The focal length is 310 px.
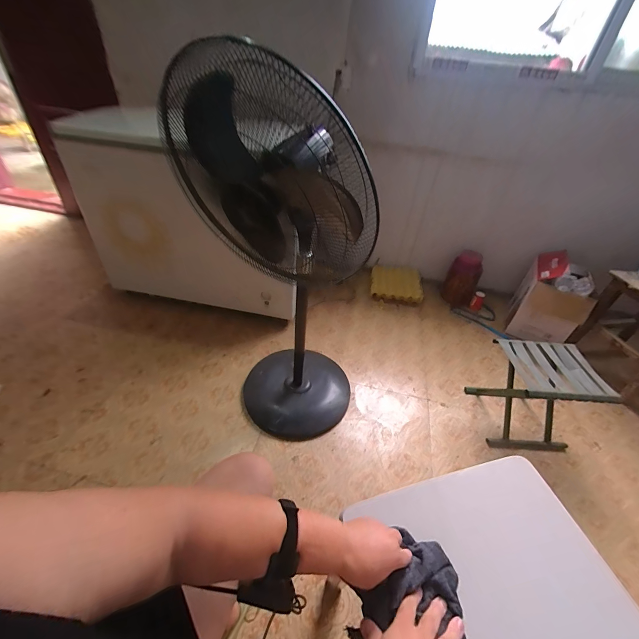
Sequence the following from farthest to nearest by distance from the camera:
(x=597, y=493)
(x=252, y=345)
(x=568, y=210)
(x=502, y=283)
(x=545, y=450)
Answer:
(x=502, y=283), (x=568, y=210), (x=252, y=345), (x=545, y=450), (x=597, y=493)

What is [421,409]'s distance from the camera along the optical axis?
3.934 ft

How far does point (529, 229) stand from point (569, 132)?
445 millimetres

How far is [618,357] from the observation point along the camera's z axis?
4.595 ft

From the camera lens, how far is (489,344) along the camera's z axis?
1494 millimetres

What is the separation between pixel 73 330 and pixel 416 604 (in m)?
1.618

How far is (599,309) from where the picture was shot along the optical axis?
1316 millimetres

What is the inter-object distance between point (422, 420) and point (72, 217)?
236.6 centimetres

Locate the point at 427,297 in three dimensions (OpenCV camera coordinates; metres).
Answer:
(0.612, -0.128, 1.753)

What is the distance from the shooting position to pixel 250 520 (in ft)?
1.166

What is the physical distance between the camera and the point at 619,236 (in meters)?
1.514

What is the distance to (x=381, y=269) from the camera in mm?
1821

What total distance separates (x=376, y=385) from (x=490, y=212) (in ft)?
3.720

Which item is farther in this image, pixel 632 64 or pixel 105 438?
pixel 632 64

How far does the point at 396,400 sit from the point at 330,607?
0.670m

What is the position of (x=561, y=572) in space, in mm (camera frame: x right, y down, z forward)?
(404, 423, 516)

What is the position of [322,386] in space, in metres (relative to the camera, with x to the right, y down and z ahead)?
(0.013, 0.263, 1.205)

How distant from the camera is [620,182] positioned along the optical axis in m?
1.418

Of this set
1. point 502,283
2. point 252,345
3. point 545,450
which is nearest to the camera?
point 545,450

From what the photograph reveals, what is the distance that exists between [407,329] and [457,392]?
38.7 cm

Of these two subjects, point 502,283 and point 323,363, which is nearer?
point 323,363

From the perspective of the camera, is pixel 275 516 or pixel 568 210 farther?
pixel 568 210

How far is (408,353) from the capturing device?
1.411 m
